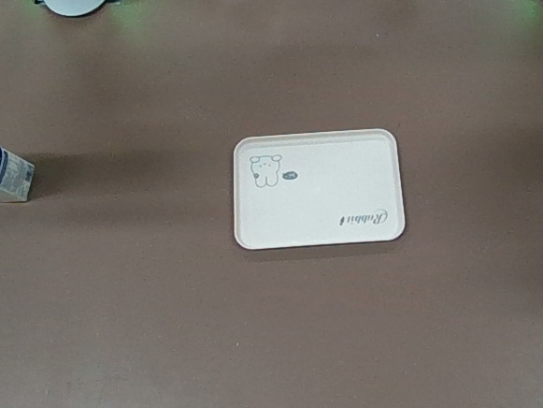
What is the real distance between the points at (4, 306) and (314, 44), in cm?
75.3
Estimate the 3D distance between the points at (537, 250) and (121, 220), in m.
0.750
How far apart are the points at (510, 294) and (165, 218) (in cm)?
62.9
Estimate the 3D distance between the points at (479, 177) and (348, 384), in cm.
44.4
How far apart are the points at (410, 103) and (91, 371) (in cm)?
75.2
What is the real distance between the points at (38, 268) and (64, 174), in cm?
18.2
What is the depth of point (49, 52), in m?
1.254
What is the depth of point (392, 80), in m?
1.222
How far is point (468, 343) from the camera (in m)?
1.031
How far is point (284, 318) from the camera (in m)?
1.057
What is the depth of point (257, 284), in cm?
108.0
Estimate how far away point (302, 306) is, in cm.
106.4
